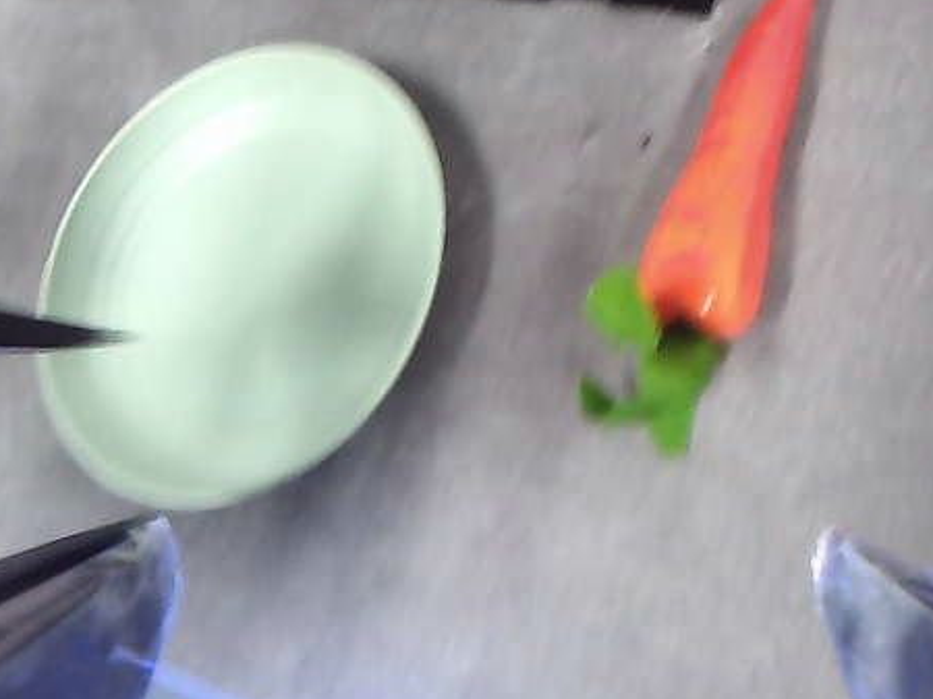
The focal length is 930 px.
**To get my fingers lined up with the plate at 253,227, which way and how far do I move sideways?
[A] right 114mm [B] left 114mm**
B

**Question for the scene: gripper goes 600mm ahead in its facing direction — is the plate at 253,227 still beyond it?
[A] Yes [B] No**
B

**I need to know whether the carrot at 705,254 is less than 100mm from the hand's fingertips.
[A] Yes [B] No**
B

